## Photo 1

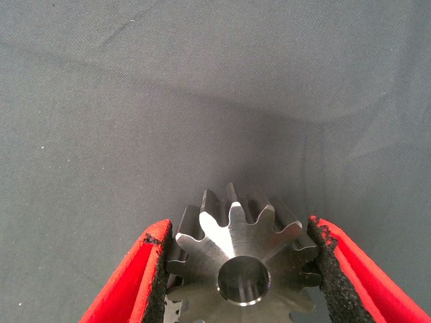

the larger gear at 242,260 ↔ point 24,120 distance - 0.124 m
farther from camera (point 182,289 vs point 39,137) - Point 39,137
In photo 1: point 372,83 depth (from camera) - 0.148 m
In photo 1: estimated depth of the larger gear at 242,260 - 0.081 m
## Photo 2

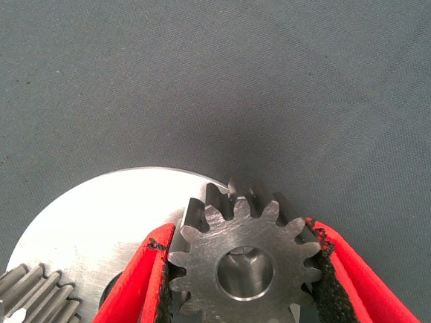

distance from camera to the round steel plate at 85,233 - 0.121 m
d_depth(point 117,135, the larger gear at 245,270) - 0.041 m
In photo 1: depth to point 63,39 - 0.121 m
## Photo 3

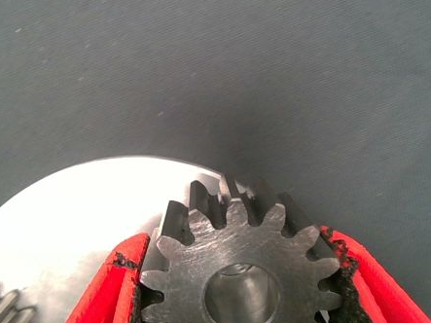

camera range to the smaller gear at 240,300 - 0.084 m
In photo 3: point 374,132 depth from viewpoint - 0.132 m
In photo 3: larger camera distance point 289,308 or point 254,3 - Point 254,3
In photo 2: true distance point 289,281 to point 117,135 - 0.089 m
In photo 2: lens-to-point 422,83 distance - 0.128 m
